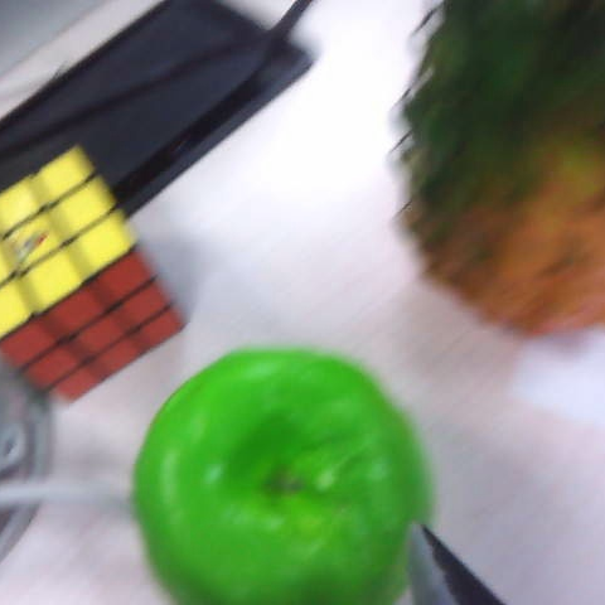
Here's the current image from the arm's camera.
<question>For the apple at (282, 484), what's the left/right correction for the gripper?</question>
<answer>19 millimetres right.</answer>
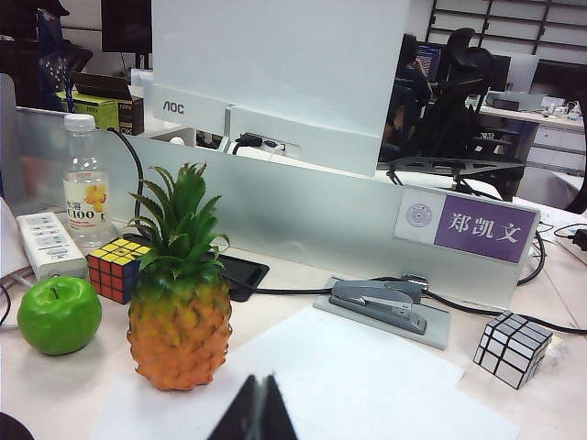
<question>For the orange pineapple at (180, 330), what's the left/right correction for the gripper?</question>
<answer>104 millimetres left.</answer>
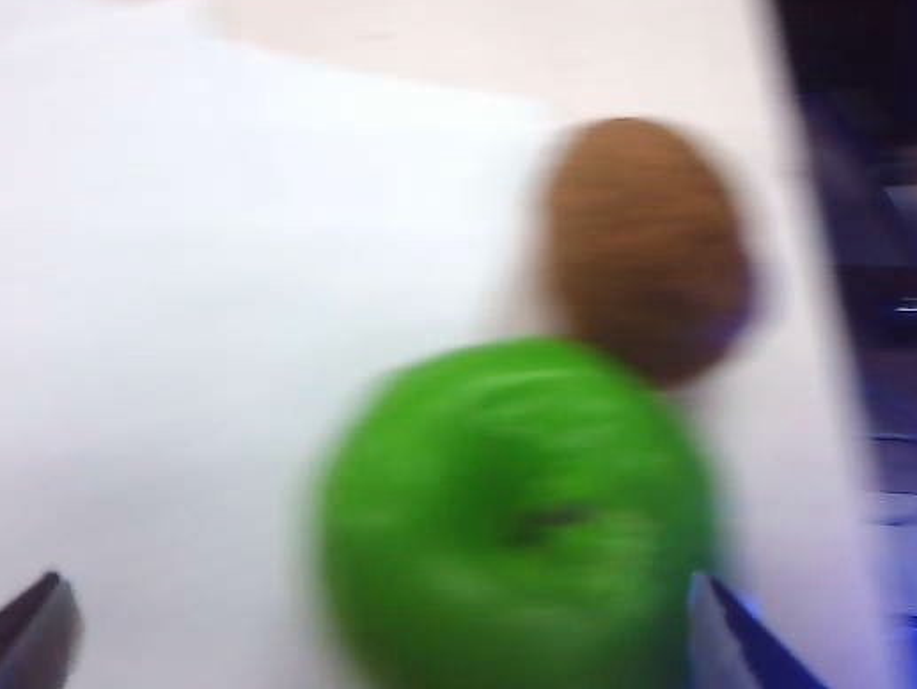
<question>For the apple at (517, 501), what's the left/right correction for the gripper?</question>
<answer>19 millimetres right.</answer>
